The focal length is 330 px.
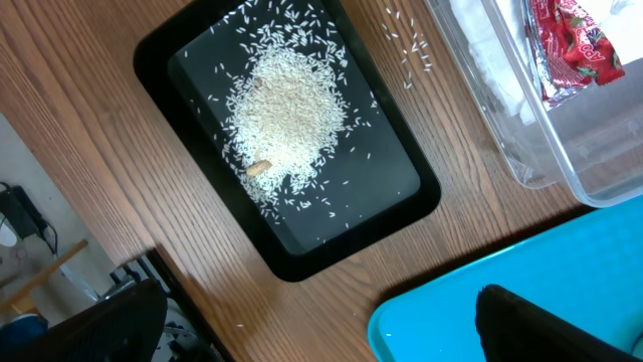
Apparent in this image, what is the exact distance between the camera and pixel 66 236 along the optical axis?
4.412 feet

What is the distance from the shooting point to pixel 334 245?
0.364 metres

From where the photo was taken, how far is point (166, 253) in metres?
0.380

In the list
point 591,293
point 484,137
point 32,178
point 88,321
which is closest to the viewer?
point 88,321

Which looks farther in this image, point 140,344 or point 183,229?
point 183,229

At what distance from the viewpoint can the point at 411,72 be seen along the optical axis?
1.040 ft

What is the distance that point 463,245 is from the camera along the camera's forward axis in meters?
0.358

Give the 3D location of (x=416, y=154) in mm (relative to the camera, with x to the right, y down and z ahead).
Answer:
(95, -29, 334)

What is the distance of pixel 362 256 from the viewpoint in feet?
1.207

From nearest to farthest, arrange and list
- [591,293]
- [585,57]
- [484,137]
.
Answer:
1. [585,57]
2. [484,137]
3. [591,293]

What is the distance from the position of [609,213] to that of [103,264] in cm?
161.1

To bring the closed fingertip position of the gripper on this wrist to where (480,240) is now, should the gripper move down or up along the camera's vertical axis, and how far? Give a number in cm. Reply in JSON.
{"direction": "down", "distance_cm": 3.0}

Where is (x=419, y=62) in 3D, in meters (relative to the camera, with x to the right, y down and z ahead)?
(0.093, -0.116, 0.314)

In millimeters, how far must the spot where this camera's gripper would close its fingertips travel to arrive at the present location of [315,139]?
252

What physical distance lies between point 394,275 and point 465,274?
0.257 ft

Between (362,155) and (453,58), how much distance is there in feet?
0.415

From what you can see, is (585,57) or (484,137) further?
(484,137)

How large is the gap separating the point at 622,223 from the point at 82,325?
45.3cm

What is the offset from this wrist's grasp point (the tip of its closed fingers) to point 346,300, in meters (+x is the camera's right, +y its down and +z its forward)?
(0.028, 0.104, 0.287)

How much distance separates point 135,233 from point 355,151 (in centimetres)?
27.0

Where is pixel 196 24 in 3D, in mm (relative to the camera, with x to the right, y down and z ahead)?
(-123, -153, 315)

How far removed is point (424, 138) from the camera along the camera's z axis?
1.088ft

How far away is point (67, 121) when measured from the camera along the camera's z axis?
0.348m

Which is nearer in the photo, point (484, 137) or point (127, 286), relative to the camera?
point (484, 137)

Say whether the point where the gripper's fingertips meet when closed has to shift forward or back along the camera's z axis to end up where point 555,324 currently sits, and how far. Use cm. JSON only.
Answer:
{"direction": "back", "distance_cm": 2.6}

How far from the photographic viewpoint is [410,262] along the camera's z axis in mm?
366

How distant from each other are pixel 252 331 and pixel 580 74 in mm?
430
